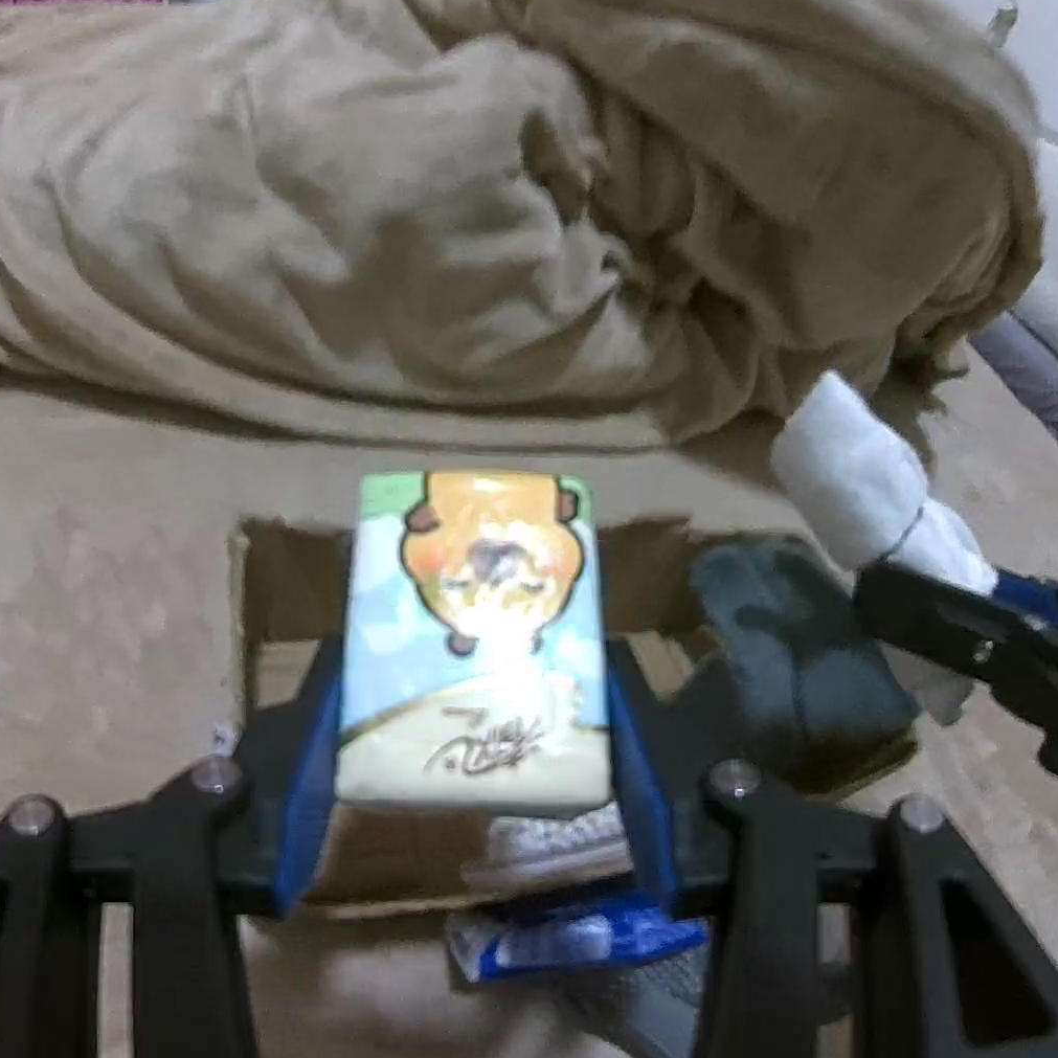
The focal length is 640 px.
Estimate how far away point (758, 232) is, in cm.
34.6
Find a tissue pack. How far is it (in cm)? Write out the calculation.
Position in the image: (472, 672)
Endpoints: (345, 637), (602, 647)
Size in the image = sqrt((602 - 345)^2 + (647 - 637)^2) = 257 px
Physical size: about 4.1 cm
Depth = focal length * physical size / size in the image = 640 * 4.1 / 257 = 10.2 cm
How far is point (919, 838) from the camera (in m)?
0.06
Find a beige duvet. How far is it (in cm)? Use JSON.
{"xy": [593, 195], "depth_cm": 35.2}
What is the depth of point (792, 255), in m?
0.34
